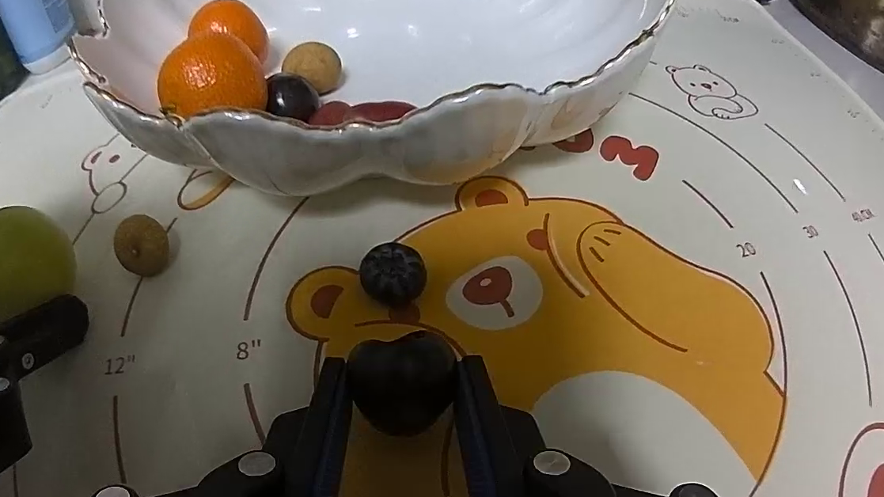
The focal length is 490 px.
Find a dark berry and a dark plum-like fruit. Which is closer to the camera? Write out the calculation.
Dark berry: at (392, 274), depth ≈ 15.1 cm
Dark plum-like fruit: at (404, 383), depth ≈ 10.8 cm
Depths: 10.8 < 15.1
Answer: dark plum-like fruit
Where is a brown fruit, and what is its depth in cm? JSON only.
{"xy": [310, 63], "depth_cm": 21.0}
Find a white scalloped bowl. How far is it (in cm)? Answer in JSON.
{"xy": [474, 14], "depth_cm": 27.4}
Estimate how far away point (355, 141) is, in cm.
12.5
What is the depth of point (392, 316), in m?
0.157
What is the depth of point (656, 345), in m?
0.142
